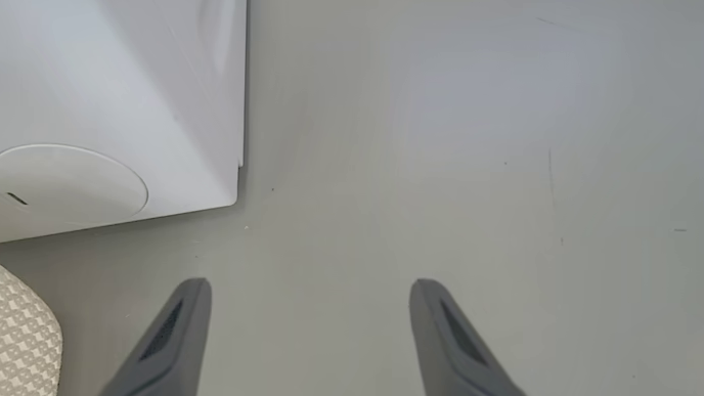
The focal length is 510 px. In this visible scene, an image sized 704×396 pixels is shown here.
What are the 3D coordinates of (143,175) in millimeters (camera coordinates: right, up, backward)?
(-141, 16, -330)

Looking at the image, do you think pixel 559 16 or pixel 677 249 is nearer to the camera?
pixel 677 249

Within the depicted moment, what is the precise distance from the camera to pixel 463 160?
39.4 centimetres

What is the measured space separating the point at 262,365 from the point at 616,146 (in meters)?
0.294

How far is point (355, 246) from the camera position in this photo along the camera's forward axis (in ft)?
1.224

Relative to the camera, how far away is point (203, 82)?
33.4 cm

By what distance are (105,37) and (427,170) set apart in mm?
246

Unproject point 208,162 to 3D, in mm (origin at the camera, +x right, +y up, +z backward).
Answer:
(-96, 24, -331)

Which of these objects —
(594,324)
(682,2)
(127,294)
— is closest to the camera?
(594,324)

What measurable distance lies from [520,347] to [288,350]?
15.0 cm

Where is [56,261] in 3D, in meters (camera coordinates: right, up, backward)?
(-0.251, -0.054, -0.401)

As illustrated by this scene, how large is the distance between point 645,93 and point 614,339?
190mm

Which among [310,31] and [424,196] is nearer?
[424,196]

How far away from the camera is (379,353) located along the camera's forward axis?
33.4 cm

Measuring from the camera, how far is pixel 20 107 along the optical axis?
10.29 inches

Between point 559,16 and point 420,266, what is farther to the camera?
point 559,16

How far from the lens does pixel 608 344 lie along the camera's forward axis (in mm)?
318

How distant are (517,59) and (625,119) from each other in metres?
0.094

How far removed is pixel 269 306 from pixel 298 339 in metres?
0.033

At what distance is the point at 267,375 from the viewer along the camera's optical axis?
33.6 centimetres

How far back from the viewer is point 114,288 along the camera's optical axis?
1.257 feet

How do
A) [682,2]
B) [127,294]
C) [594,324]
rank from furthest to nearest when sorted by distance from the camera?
[682,2], [127,294], [594,324]

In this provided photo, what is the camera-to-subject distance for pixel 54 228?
381 mm
